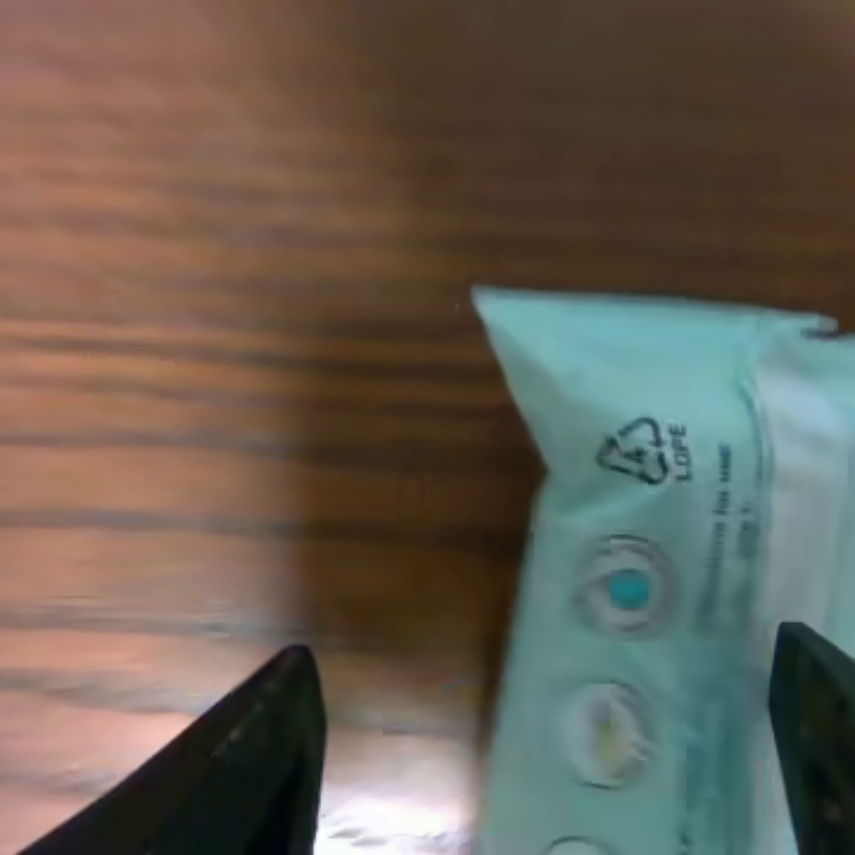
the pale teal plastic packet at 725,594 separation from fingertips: 3.5 centimeters
